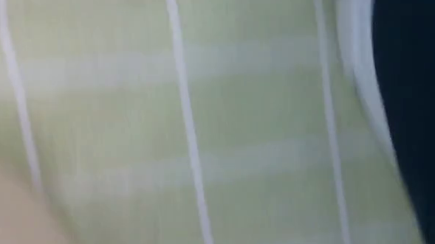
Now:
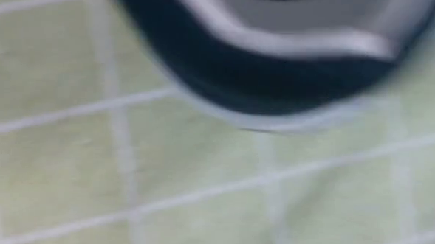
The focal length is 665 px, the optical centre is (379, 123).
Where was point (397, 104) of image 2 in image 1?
out of view
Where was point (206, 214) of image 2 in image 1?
out of view
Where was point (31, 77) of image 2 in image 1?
out of view
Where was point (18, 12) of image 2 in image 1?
out of view
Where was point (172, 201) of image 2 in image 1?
out of view
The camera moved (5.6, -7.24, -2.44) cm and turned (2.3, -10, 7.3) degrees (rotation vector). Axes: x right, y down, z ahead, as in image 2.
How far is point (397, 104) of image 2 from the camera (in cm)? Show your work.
Same point in image 1: out of view, so can't triangulate
Depth by eye ≈ 27.0 cm
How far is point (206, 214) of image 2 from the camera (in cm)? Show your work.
Same point in image 1: out of view, so can't triangulate
Depth by eye ≈ 26.0 cm
